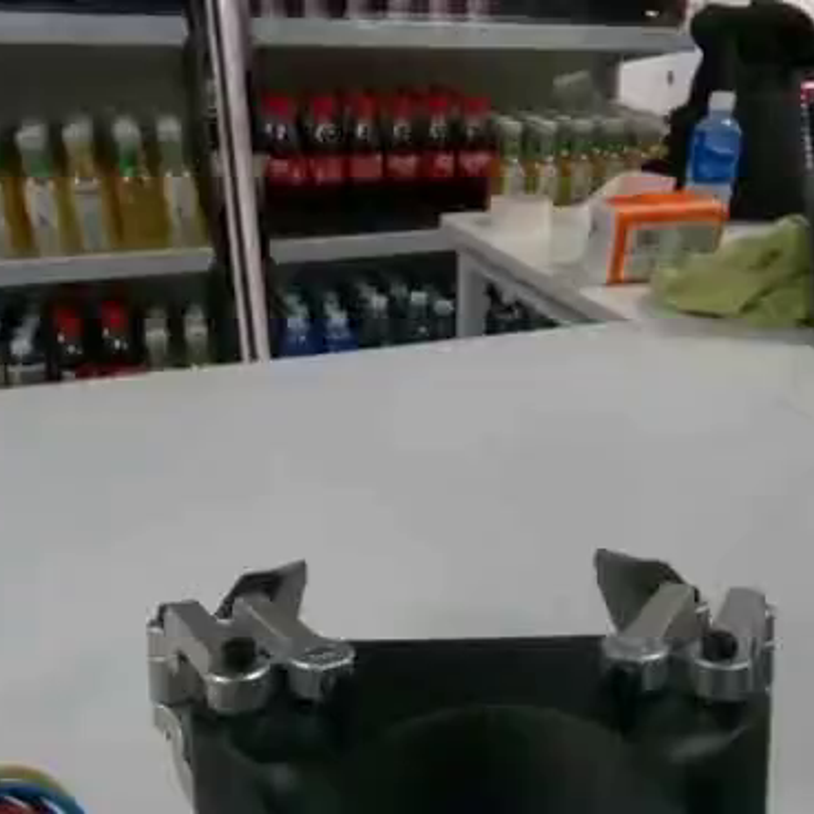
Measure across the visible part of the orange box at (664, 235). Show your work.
Actual size ≈ 16.0 cm
Opposite edges: (587, 242), (722, 231)
Size in pixels = √((722 - 587)² + (242 - 231)²) = 135 px
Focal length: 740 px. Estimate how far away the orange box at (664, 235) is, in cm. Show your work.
Distance from the camera = focal length · actual size / size in pixels = 740 · 16.0 / 135 = 87.7 cm
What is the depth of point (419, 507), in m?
0.429
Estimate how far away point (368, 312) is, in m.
1.422
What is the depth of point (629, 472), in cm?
46.7
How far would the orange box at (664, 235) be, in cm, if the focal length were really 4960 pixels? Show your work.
Distance from the camera = focal length · actual size / size in pixels = 4960 · 16.0 / 135 = 587.9 cm
